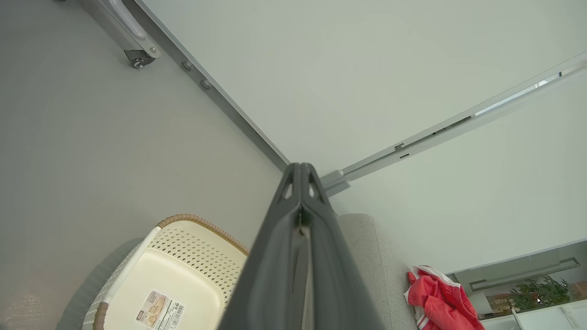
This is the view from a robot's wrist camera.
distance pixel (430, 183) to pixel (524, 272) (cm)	462.9
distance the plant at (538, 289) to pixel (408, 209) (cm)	482.1
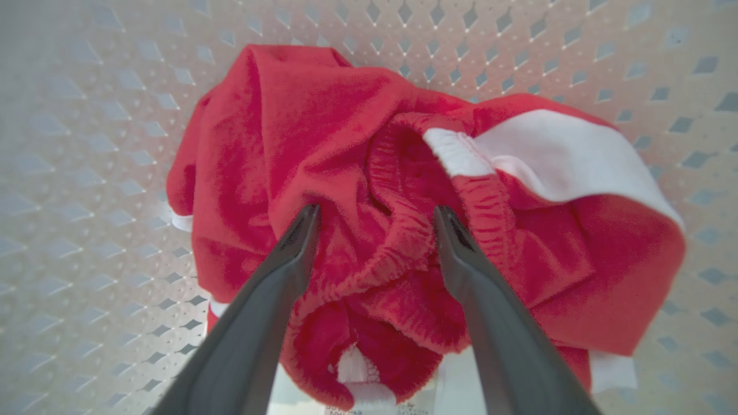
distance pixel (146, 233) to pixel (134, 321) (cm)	5.9
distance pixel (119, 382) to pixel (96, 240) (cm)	10.0
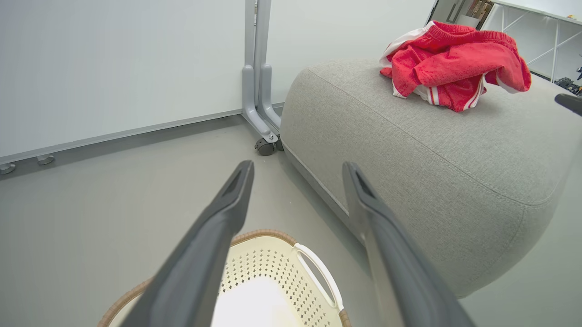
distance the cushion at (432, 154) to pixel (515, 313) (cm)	48.6
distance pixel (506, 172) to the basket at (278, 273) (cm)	40.6
